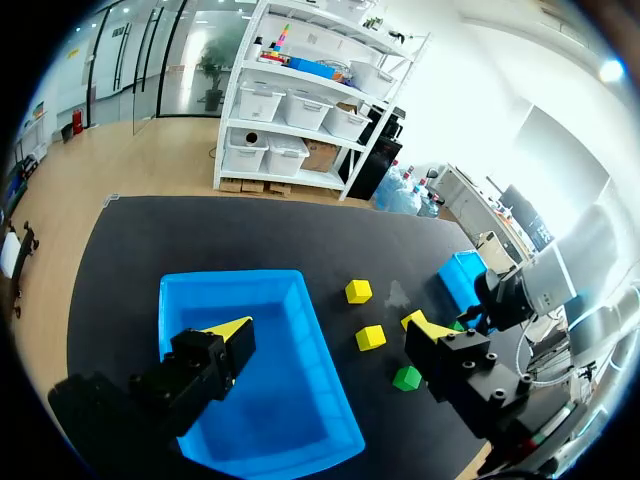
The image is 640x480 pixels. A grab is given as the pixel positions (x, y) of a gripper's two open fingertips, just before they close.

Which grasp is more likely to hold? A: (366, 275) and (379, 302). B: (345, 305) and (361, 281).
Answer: B

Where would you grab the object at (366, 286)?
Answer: [[344, 276], [363, 313]]

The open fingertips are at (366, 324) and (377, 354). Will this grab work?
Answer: Yes

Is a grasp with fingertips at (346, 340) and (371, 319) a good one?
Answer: No

